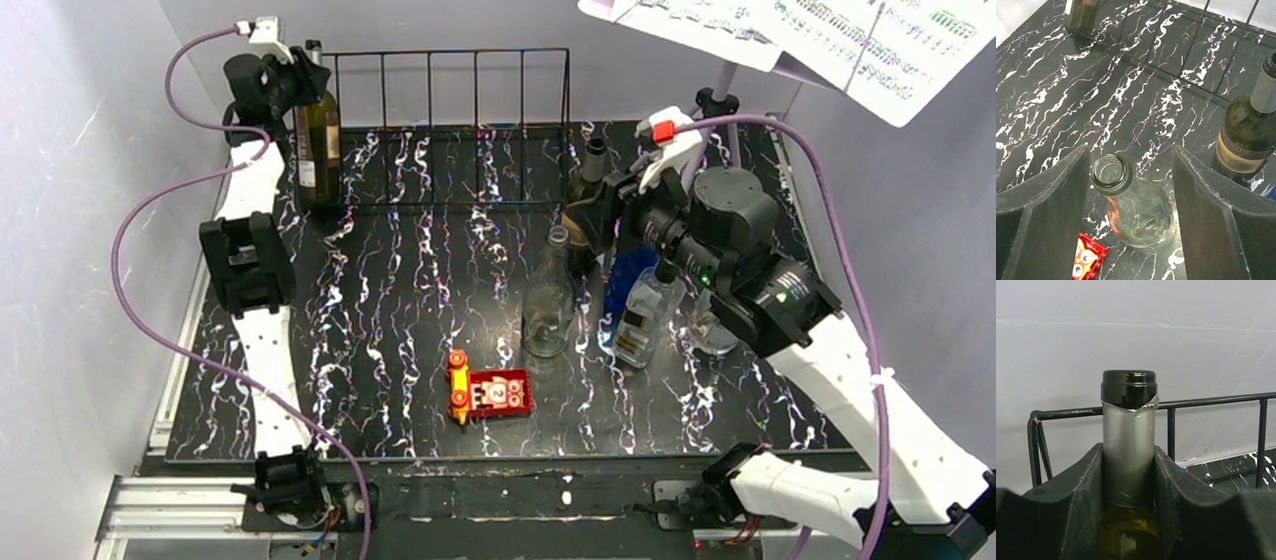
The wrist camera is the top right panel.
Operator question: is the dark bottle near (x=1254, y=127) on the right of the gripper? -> Yes
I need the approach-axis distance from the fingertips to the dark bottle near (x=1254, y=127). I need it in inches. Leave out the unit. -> 4.1
